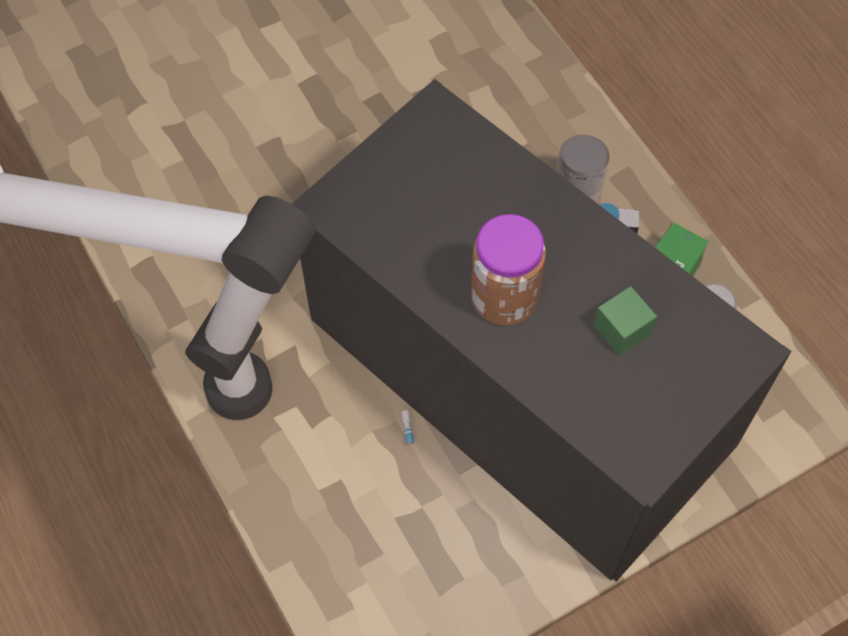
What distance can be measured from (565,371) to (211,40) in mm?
856

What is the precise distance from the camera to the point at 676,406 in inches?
55.98

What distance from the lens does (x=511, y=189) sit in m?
1.54

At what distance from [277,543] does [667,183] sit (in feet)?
2.39

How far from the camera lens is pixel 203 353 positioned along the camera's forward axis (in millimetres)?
1563

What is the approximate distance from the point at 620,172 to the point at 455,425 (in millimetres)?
473

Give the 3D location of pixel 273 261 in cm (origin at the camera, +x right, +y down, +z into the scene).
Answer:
(-14.2, -5.3, 127.1)

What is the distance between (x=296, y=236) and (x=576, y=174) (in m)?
0.56

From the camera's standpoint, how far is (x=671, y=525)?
165.7cm

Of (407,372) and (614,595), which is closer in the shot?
(407,372)

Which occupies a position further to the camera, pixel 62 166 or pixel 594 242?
pixel 62 166

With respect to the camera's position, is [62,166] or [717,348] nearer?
[717,348]

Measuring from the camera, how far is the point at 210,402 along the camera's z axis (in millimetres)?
1698

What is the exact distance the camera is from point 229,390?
1.68 metres

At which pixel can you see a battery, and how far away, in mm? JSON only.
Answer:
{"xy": [407, 427], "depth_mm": 1704}

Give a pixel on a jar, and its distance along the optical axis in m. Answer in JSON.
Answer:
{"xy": [507, 269], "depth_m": 1.356}

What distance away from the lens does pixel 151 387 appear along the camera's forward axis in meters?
2.60

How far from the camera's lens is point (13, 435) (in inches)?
100.81

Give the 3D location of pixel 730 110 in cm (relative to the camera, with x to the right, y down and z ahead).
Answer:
(65.5, -44.3, 288.4)
